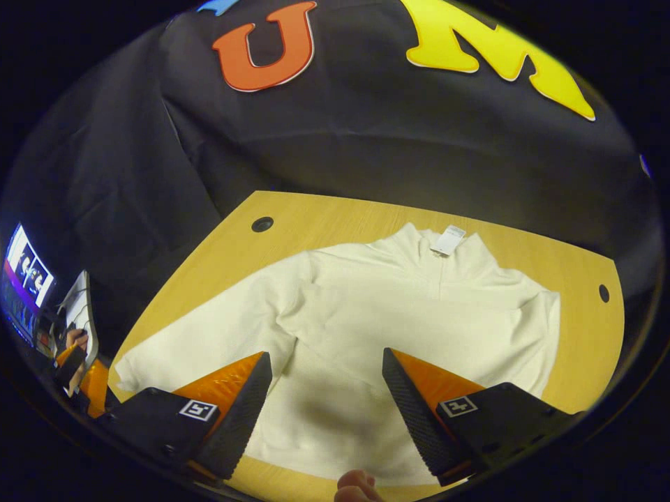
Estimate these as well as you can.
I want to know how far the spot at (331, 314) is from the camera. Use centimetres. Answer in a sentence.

The distance between the lens and the spot at (331, 314) is 30.2 centimetres.

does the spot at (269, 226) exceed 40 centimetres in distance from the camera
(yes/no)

yes

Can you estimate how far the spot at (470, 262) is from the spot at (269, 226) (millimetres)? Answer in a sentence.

distance from the spot at (269, 226) to the spot at (470, 262) is roughly 429 millimetres

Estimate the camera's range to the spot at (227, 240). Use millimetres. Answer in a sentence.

The z-distance from the camera to the spot at (227, 240) is 479 millimetres.

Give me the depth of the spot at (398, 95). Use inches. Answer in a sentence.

Measured from the camera, the spot at (398, 95) is 11.6 inches away.

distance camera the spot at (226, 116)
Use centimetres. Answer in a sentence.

The distance from the camera to the spot at (226, 116) is 45.7 centimetres.

